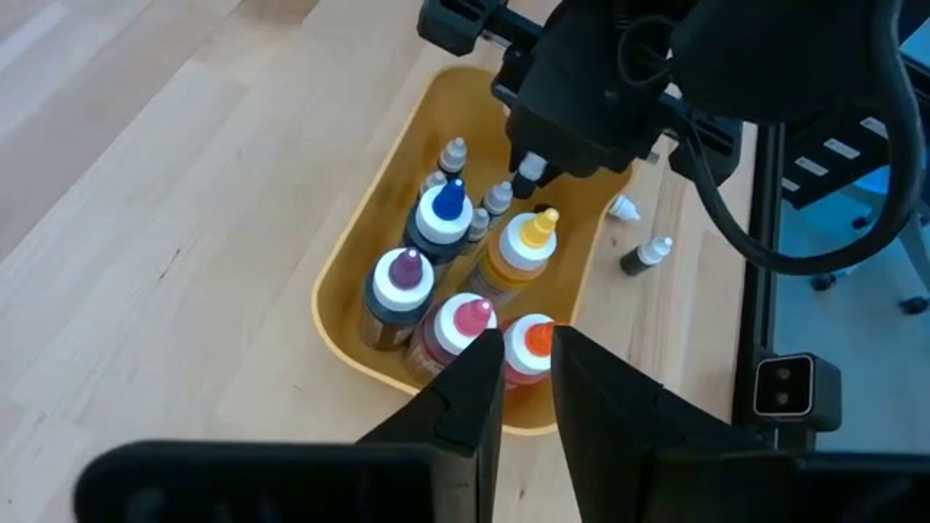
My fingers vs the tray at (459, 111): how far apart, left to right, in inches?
Something like 0.7in left.

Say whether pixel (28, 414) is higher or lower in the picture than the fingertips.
Pixel (28, 414) is lower in the picture.

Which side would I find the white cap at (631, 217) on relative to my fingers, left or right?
Looks like right.

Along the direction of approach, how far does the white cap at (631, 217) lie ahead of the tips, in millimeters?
Around 275mm to go.

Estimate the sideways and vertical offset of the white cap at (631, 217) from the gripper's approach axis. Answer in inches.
Go 4.7in right and 1.5in down.

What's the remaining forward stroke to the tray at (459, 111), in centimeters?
24.0cm in the pointing direction.

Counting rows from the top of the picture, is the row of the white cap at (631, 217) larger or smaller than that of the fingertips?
The row number is smaller for the white cap at (631, 217).

